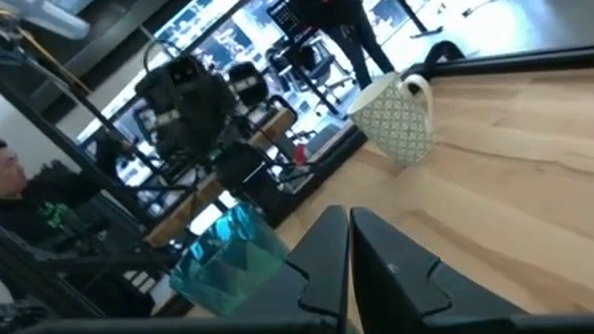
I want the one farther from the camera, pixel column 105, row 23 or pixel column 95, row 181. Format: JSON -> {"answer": "pixel column 105, row 23"}
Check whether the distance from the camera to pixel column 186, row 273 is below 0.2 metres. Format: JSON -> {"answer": false}
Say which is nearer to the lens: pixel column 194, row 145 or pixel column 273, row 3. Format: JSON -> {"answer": "pixel column 194, row 145"}
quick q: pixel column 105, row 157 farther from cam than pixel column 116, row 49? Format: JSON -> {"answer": false}
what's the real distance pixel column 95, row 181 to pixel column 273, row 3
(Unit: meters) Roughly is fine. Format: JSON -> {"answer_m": 2.8}
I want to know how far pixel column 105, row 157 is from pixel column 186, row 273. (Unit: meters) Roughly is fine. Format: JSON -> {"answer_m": 2.1}
